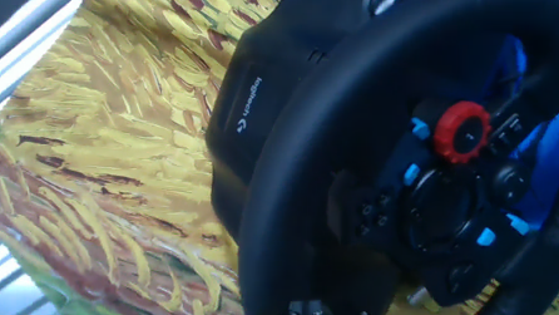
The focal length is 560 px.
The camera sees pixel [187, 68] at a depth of 0.555 m.
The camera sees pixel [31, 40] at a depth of 0.598 m.
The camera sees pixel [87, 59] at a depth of 0.583 m.
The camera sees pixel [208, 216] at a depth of 0.571 m.
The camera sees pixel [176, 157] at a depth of 0.574 m.
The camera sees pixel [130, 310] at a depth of 0.605 m.
